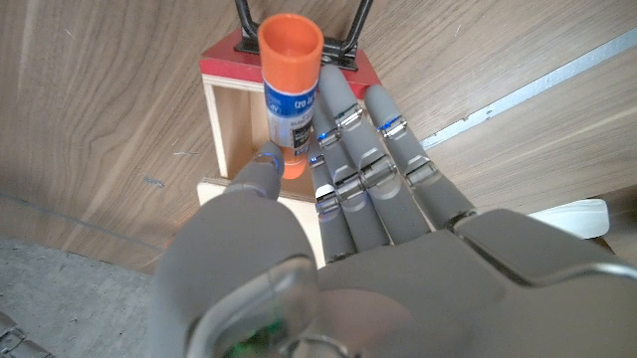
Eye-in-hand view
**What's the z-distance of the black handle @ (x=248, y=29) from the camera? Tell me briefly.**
Depth: 14.8 centimeters.

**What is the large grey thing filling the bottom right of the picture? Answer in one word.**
Hand

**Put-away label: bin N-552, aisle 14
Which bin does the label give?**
Bin N-552

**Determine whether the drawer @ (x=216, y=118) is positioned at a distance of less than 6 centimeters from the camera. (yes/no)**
No

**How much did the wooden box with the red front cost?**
The photo can't show that.

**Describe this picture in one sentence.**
A grey robotic hand holds an orange and blue tube over a small wooden drawer with a red front and a black handle, on a wood-grain surface.

